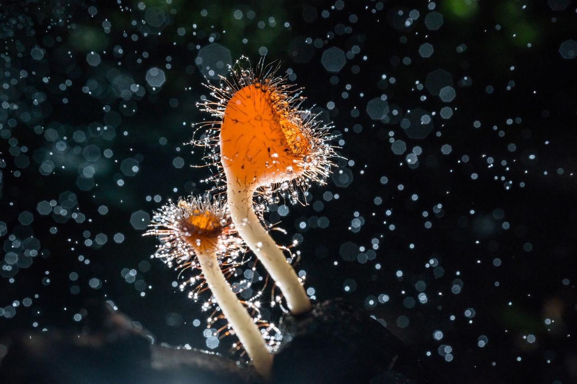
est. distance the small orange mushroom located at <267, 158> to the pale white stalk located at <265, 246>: 1.4 cm
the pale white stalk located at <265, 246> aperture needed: 0.4 cm
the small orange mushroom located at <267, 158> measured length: 4.0 cm
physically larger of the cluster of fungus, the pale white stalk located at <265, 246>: the cluster of fungus
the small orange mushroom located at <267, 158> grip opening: 1.8 cm
